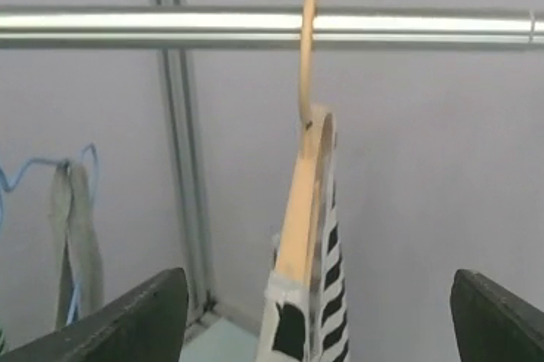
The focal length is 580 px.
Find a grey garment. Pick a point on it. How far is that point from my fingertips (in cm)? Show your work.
Where the fingertips would meet: at (317, 277), depth: about 14.9 cm
Grey garment: at (77, 253), depth: about 42.6 cm
Forward = object depth - fingertip depth = 42.6 - 14.9 = 27.7 cm
Right of the fingertips: about -18.0 cm
Down from the fingertips: about 1.4 cm
Straight-line distance = sqrt(forward^2 + right^2 + down^2) = sqrt(27.7^2 + (-18.0)^2 + 1.4^2) = 33.1 cm
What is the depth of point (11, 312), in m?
0.645
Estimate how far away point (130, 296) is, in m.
0.120
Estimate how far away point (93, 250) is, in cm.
43.9
